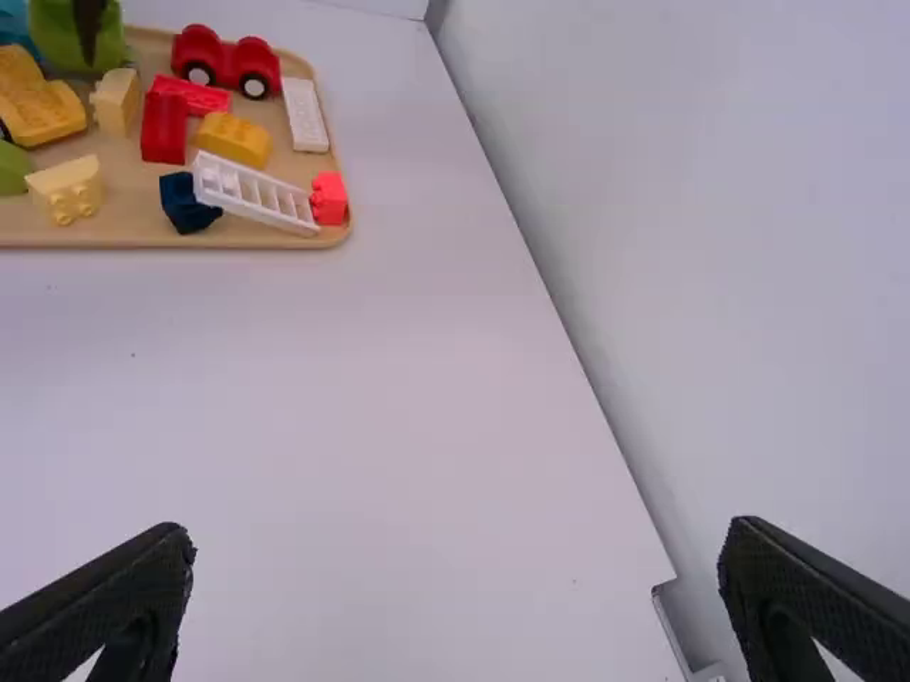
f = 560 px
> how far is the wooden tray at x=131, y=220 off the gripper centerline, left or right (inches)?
Left by 9.7 inches
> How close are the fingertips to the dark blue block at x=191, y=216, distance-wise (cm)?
39.5 centimeters
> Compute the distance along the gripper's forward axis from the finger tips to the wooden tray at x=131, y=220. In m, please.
0.345 meters
